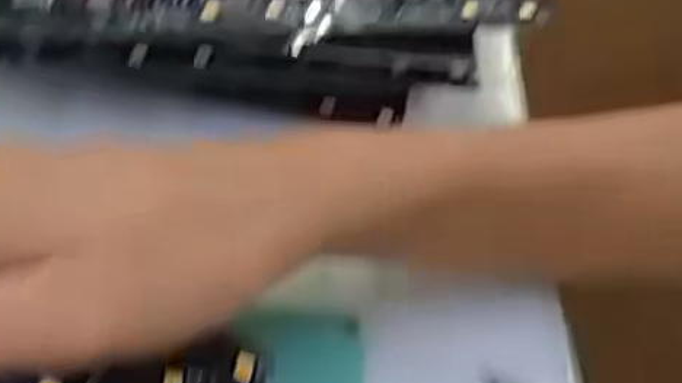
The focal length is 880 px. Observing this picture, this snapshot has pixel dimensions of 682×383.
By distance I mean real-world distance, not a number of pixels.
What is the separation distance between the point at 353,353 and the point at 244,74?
12.5 centimetres

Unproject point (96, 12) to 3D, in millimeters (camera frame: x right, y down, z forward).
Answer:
(-92, -68, 335)

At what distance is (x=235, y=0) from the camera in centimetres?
34.3

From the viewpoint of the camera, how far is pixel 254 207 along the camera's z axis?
24.0cm

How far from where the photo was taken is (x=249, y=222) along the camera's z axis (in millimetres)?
236

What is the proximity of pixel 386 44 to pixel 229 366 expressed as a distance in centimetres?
14.2

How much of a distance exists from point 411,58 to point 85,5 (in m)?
0.13

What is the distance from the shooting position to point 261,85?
1.160 feet

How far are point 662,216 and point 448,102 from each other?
0.321 ft

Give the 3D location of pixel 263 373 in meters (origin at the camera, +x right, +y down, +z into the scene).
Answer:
(-0.024, 0.056, 0.274)

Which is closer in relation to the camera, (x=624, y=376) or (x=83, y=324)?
(x=83, y=324)

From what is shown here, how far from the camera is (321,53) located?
345 mm

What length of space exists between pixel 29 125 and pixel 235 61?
87 mm

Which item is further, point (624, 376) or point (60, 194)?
point (624, 376)

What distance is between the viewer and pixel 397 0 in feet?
1.16

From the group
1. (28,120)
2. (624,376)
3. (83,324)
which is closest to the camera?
(83,324)

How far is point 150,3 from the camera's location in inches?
13.35

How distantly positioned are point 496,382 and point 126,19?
0.19 meters

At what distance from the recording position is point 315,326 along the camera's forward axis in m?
0.29

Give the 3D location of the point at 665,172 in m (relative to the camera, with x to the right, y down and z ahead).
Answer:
(0.117, -0.007, 0.316)

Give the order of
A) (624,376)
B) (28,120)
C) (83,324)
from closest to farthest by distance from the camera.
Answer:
(83,324), (28,120), (624,376)

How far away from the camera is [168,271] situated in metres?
0.22
